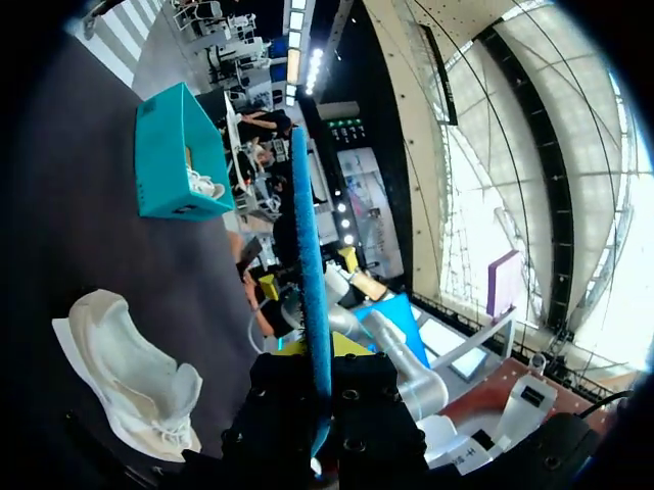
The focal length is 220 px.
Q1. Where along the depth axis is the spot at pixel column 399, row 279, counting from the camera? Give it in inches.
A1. 251 inches

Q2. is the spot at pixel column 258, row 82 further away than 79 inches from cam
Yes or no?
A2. yes

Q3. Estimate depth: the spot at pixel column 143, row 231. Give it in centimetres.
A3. 33 centimetres

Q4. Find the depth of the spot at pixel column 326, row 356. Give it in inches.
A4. 3 inches

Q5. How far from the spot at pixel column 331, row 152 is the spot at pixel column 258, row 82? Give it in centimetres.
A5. 312 centimetres

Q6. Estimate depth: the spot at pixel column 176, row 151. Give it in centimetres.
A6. 32 centimetres

